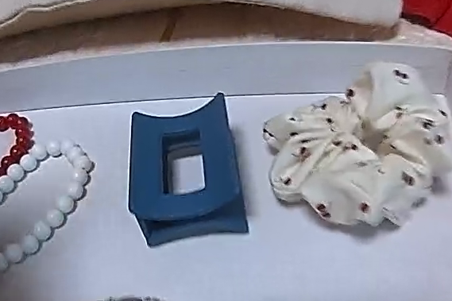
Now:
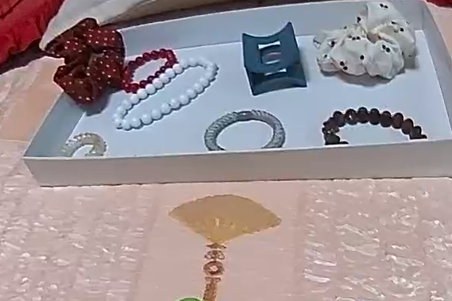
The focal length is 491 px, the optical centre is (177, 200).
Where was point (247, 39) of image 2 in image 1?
[142, 121]
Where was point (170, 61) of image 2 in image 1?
[21, 143]
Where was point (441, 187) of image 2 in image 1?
out of view
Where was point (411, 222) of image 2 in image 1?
out of view
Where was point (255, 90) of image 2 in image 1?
[152, 240]
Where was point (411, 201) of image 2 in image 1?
out of view
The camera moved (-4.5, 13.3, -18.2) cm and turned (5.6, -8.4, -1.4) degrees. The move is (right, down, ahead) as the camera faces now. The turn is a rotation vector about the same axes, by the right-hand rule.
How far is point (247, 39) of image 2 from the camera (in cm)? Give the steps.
In image 1: (142, 121)
Lens distortion: too large to triangulate
Estimated depth ≈ 42.2 cm
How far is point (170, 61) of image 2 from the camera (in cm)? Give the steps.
In image 1: (21, 143)
Lens distortion: too large to triangulate
Estimated depth ≈ 47.8 cm
